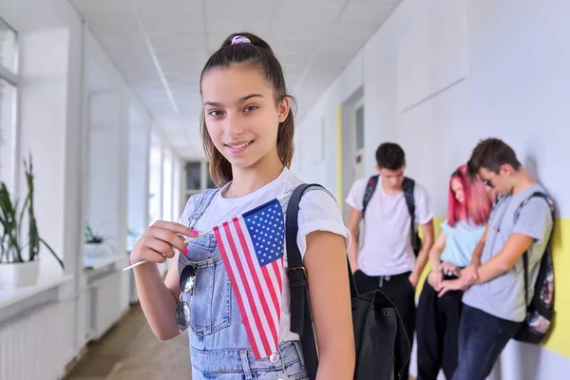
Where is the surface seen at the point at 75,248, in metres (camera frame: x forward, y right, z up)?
(4.34, -1.82, -0.51)

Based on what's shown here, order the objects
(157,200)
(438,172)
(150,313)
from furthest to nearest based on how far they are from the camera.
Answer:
(157,200) → (438,172) → (150,313)

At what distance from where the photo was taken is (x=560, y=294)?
214cm

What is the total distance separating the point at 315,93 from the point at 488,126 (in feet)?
15.4

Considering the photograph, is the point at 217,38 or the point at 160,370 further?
the point at 217,38

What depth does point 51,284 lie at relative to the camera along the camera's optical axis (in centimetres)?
335

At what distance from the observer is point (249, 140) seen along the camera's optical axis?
95 centimetres

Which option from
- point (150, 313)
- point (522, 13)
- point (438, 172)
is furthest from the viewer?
point (438, 172)

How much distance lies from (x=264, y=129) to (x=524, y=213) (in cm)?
163

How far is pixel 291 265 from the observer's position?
34.7 inches

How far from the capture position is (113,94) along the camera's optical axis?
6.15 m

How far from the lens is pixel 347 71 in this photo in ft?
19.7

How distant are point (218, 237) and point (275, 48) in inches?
185

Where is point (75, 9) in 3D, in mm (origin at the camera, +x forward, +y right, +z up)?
(4211, -1767, 1518)

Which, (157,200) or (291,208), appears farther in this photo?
(157,200)

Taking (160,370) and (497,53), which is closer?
(497,53)

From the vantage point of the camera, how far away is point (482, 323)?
7.50ft

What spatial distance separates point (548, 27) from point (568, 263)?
41.3 inches

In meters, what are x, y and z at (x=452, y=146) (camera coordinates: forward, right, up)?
(3.27, 1.10, 0.28)

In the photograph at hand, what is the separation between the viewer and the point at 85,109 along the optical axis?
4.60m

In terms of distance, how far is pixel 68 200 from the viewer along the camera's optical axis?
13.4ft

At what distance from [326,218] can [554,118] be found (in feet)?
5.81

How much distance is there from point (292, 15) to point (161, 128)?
6567mm
